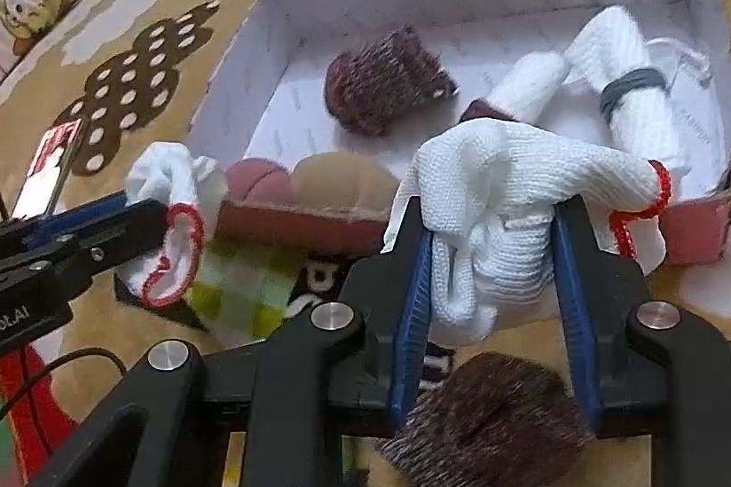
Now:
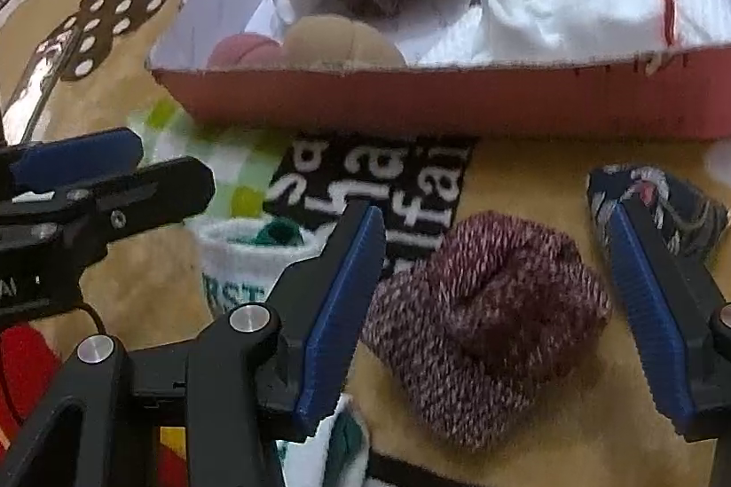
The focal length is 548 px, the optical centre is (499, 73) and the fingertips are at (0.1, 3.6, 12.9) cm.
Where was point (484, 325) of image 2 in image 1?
[484, 456]
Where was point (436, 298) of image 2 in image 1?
[443, 428]
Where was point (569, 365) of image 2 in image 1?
[555, 476]
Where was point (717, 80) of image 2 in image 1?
[688, 226]
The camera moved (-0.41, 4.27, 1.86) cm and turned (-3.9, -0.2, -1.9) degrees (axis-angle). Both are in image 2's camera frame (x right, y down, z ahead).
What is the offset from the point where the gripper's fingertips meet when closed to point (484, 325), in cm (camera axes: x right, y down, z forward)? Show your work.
Match in image 1: (484, 456)
Lens distortion: too large to triangulate
Depth ≈ 12.0 cm
Right of the camera ≈ -0.4 cm
Down from the camera ≈ 6.0 cm
From the fingertips = (right, down, depth) − fingertips = (-0.4, 6.0, 12.0) − (0.1, 3.6, 12.9) = (-0.5, 2.4, -0.9) cm
Between the fingers? no
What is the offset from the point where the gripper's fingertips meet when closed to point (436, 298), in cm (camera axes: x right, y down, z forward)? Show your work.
Match in image 1: (443, 428)
Lens distortion: too large to triangulate
Depth ≈ 12.9 cm
Right of the camera ≈ -1.6 cm
Down from the camera ≈ 5.7 cm
From the fingertips = (right, down, depth) − fingertips = (-1.6, 5.7, 12.9) − (0.1, 3.6, 12.9) = (-1.7, 2.1, 0.0) cm
Between the fingers? no
